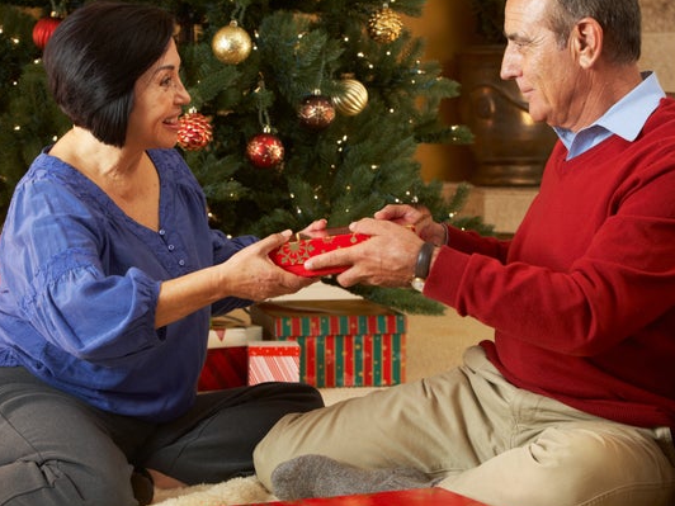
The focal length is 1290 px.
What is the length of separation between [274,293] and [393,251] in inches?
9.1

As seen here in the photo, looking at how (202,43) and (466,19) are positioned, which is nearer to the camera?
(202,43)

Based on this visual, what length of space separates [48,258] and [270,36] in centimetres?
144

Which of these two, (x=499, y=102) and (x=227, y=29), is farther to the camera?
(x=499, y=102)

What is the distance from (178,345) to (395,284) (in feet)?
1.43

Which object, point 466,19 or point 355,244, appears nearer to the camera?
point 355,244

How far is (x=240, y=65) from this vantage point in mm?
3186

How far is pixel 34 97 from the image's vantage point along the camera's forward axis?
3.11 m

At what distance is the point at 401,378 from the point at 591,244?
1.56 metres

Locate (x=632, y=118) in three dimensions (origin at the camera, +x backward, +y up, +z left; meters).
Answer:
(-1.80, 0.19, -0.41)

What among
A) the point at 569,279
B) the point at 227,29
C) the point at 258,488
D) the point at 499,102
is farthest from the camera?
the point at 499,102

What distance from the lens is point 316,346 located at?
3.18 metres

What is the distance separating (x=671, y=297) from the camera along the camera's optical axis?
170 centimetres

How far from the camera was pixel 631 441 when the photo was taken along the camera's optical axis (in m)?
1.75

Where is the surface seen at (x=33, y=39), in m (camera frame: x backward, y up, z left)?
(-3.20, 0.53, 0.75)

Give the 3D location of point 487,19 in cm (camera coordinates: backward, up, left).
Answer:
(-532, 96, -62)

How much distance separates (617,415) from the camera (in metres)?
1.79

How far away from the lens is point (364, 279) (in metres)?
1.86

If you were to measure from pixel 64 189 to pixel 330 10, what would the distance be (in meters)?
1.53

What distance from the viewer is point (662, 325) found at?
1.77 meters

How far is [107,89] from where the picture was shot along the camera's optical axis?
6.50 feet

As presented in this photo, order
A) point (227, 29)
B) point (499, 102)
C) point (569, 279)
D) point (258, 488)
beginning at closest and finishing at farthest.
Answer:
point (569, 279), point (258, 488), point (227, 29), point (499, 102)

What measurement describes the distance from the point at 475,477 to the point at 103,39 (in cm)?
86
